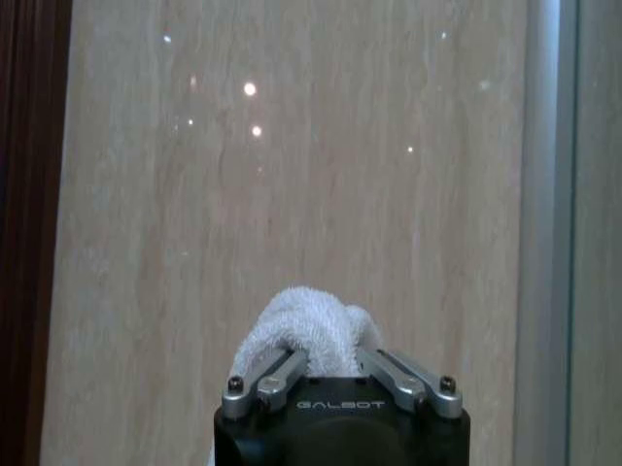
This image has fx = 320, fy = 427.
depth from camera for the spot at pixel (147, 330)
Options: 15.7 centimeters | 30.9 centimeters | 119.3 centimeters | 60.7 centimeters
30.9 centimeters
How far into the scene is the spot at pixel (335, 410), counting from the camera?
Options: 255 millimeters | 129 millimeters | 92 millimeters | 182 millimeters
129 millimeters
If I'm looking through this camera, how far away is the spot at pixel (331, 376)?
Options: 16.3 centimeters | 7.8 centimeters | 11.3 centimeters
16.3 centimeters
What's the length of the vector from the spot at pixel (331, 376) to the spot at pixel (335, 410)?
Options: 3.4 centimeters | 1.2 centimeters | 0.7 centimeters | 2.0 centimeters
3.4 centimeters
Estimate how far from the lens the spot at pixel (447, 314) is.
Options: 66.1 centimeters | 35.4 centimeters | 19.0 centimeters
35.4 centimeters
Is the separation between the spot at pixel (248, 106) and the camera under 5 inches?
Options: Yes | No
No
